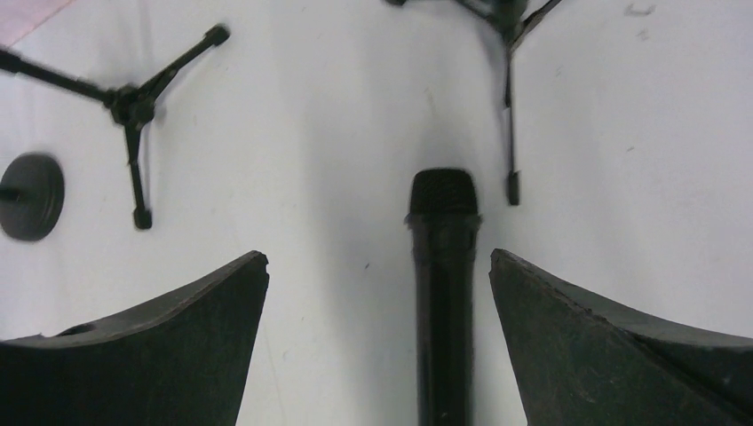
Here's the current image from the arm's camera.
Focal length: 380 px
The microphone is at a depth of 23 cm.
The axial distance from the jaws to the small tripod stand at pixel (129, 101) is 23 cm.
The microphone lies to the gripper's right.
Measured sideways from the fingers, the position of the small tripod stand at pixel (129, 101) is 24 cm left.
